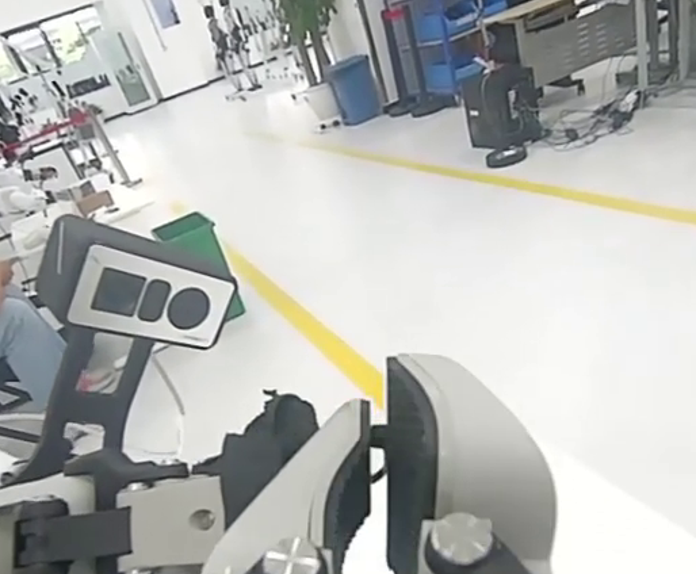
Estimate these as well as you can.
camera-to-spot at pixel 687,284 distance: 7 ft
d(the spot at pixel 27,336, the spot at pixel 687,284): 8 ft
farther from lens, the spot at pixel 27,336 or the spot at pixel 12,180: The spot at pixel 12,180
